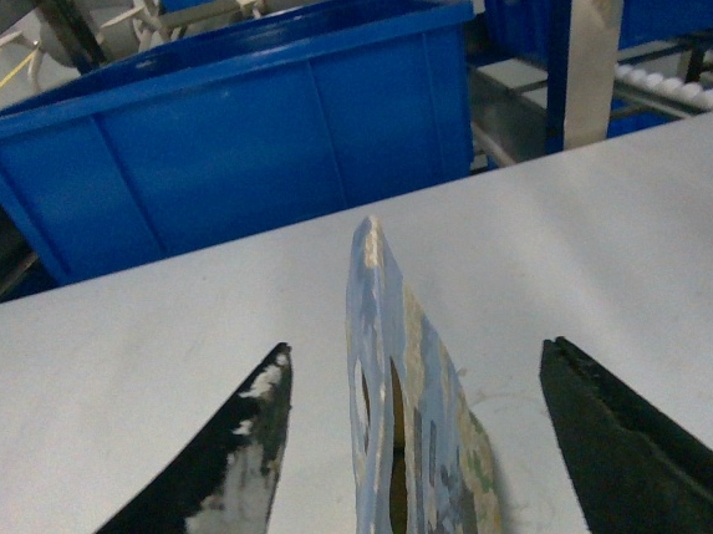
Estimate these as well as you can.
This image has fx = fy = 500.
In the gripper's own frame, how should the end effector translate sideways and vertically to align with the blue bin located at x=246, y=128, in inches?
4.9 inches left, then 2.6 inches down

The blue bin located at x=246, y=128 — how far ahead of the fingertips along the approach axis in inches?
approx. 14.3 inches

